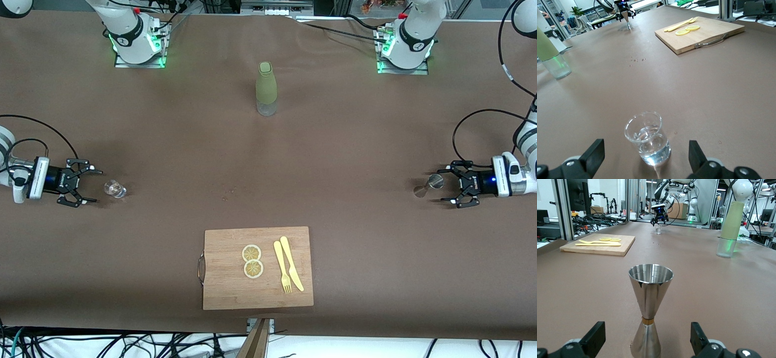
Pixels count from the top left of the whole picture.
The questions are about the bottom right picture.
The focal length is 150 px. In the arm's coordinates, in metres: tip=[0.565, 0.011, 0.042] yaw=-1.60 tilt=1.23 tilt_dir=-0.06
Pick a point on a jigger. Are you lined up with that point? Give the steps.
Jigger: pixel (649, 306)
Going straight down, the gripper lands at: (648, 324)
Offset right in the picture ≈ 0.001 m
Offset up in the picture ≈ 0.001 m
Picture right, in the arm's axes = (cos(yaw), sin(yaw)) = (cos(-1.60), sin(-1.60)) = (-0.029, -1.000)
Picture up, in the arm's axes = (-sin(yaw), cos(yaw)) = (1.000, -0.029)
Move = offset right * picture right + offset up * picture up = 0.001 * (-0.029, -1.000) + 0.001 * (1.000, -0.029) = (0.001, -0.001) m
Goal = tip + move = (0.565, 0.011) + (0.001, -0.001) = (0.566, 0.010) m
Distance to move = sqrt(0.001^2 + (-0.001)^2) = 0.001 m
Lined up (within 0.02 m)? 0.001 < 0.02, so yes
